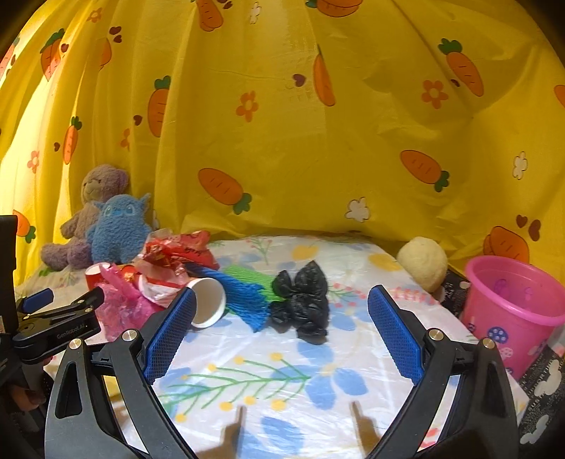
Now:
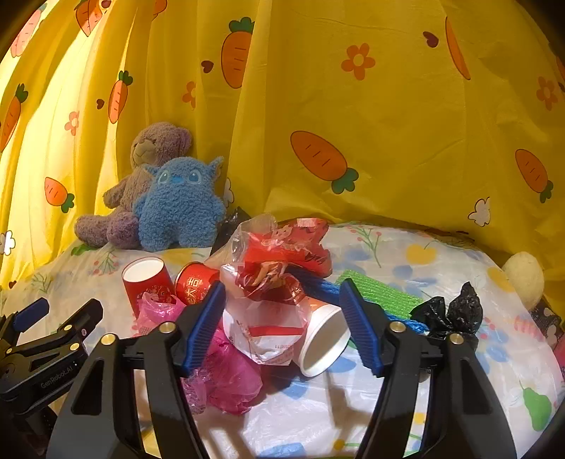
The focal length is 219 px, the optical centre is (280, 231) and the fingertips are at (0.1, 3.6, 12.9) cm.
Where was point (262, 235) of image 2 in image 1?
[160, 239]
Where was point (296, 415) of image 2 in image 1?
[187, 351]
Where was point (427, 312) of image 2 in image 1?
[278, 283]
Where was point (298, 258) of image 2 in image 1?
[181, 250]
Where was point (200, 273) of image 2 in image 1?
[131, 270]
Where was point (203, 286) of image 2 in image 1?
[132, 276]
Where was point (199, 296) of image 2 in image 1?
[131, 283]
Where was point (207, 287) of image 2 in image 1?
[135, 277]
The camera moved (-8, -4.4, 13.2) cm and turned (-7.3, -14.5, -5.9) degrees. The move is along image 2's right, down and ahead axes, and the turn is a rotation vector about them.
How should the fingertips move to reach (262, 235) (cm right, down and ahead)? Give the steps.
Same point in image 1: (160, 239)
Lens distortion: too large to triangulate
Estimated depth ≈ 18.3 cm
Right of the camera = (x − centre x) × depth / focal length = (262 − 280) × 18.3 / 219 = -1.5 cm
Down from the camera = (y − centre y) × depth / focal length = (235 − 231) × 18.3 / 219 = 0.3 cm
From the fingertips = (right, down, depth) − fingertips = (-1.5, 0.3, 18.3) − (0.1, 3.6, 12.9) = (-1.6, -3.3, 5.4) cm
Between the fingers? no
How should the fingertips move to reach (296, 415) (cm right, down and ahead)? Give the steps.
Same point in image 1: (187, 351)
Lens distortion: too large to triangulate
Estimated depth ≈ 13.4 cm
Right of the camera ≈ 1.3 cm
Down from the camera ≈ 15.3 cm
From the fingertips = (right, down, depth) − fingertips = (1.3, 15.3, 13.4) − (0.1, 3.6, 12.9) = (1.2, 11.7, 0.5) cm
Between the fingers? no
